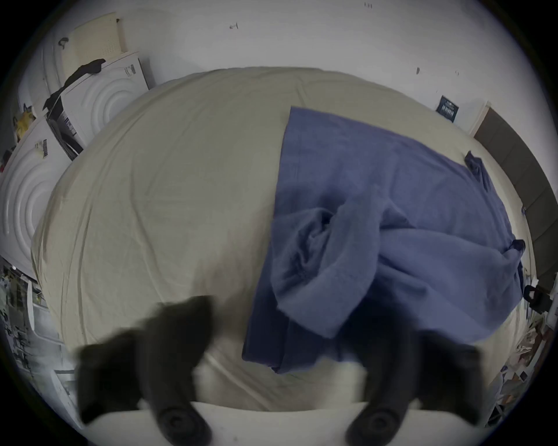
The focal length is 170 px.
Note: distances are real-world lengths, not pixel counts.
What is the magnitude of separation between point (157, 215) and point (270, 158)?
0.131 metres

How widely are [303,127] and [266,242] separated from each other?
193mm

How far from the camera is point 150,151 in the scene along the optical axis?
18.5 centimetres

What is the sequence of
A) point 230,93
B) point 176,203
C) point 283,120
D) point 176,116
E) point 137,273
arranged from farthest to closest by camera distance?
point 230,93 > point 176,116 > point 283,120 > point 176,203 > point 137,273

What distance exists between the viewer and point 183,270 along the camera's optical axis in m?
0.113

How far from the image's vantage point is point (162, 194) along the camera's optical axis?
0.481ft

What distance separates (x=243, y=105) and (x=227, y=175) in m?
0.177

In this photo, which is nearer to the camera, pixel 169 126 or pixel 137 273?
pixel 137 273

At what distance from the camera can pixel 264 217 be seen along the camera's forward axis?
0.452ft

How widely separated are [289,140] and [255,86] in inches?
9.43

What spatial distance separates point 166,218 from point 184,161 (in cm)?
7.8

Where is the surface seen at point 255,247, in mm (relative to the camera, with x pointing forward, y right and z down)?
(124, -18, 18)

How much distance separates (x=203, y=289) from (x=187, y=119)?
0.278 m

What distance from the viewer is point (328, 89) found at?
30.0 centimetres

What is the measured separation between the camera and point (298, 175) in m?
0.188

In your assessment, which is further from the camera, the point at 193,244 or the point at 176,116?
the point at 176,116

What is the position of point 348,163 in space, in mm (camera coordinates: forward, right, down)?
(204, 94, -82)

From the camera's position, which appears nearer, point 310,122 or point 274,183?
point 274,183

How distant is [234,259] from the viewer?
11.9 cm

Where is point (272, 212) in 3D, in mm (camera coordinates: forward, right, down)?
(145, -6, -9)

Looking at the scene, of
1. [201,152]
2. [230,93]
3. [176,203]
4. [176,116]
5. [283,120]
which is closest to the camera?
[176,203]

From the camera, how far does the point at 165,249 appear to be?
12.0cm

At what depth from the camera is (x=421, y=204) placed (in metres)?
0.179
